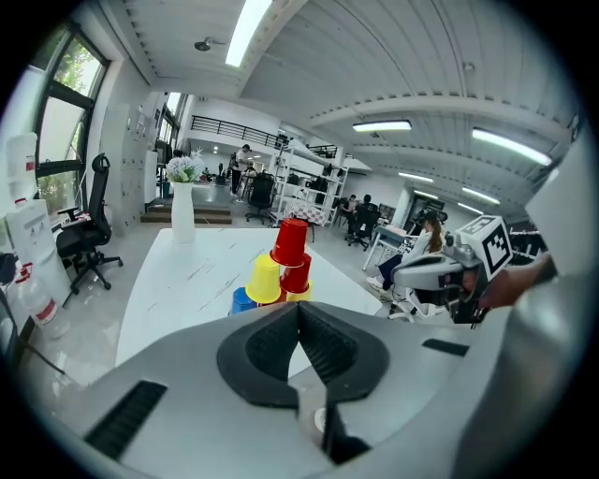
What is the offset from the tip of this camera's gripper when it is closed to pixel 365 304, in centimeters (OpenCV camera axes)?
(21.8, 17.7, 30.7)

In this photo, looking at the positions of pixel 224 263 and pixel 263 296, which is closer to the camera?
pixel 263 296

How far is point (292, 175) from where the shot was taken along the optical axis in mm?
3387

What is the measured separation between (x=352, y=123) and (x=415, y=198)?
4.170m

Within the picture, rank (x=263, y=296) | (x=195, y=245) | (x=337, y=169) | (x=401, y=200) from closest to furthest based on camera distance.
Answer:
1. (x=263, y=296)
2. (x=195, y=245)
3. (x=337, y=169)
4. (x=401, y=200)

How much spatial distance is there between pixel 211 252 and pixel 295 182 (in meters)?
3.322

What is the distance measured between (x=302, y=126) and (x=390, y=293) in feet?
14.622

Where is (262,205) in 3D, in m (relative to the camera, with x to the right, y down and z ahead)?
(-0.843, -0.734, 3.291)

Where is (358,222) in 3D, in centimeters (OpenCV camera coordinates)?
(148.0, -33.0, 324.0)

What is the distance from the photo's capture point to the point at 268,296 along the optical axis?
0.264m

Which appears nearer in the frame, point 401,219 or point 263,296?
point 263,296

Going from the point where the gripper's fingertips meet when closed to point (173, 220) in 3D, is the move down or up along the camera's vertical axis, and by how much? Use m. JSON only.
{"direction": "up", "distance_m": 0.114}

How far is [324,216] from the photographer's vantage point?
108.01 inches

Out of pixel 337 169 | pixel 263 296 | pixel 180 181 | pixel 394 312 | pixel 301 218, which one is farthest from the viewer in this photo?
pixel 337 169

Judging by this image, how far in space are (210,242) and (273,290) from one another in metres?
0.438

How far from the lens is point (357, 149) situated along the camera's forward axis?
13.567 ft

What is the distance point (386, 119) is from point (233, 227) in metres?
3.807

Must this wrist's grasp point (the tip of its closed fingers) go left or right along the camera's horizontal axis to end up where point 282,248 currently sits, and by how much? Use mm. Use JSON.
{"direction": "left", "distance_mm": 37}

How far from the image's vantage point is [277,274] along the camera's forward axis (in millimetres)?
259

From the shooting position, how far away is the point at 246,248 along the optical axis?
585 mm

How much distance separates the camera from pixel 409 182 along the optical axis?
15.165 ft

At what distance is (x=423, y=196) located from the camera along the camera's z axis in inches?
178.74

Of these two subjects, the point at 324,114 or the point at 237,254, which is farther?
the point at 324,114

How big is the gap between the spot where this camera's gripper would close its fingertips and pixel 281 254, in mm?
162

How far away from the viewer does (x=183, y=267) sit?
370 millimetres

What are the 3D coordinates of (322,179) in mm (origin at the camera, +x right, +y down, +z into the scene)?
(670, -1537, 3633)

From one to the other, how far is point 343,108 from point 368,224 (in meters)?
2.694
